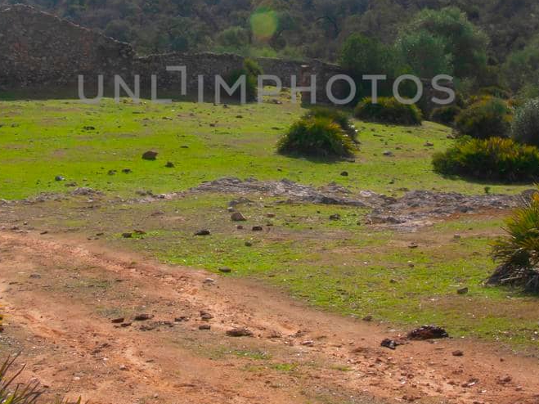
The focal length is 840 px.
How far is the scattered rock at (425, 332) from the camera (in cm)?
682.8
